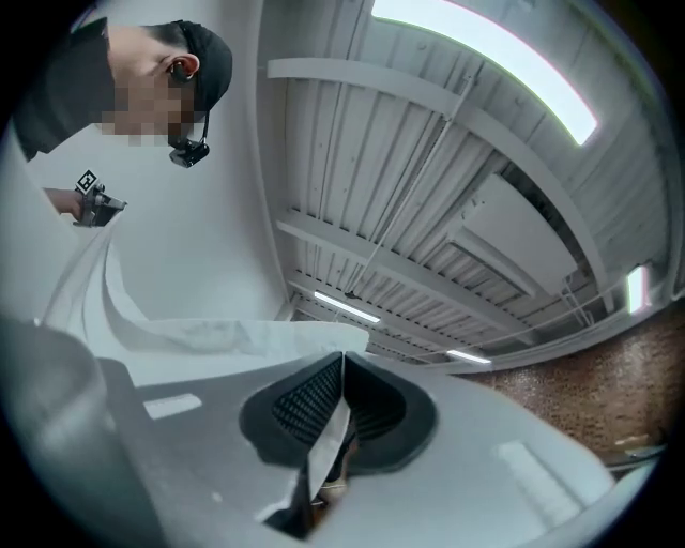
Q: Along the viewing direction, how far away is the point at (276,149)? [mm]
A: 1358 millimetres
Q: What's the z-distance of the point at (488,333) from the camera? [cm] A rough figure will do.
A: 284 centimetres
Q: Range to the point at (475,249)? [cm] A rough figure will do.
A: 126 centimetres
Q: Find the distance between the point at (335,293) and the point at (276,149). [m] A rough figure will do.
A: 2.91 metres
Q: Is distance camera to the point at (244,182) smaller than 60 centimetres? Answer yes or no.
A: no
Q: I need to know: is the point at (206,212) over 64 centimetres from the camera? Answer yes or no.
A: yes
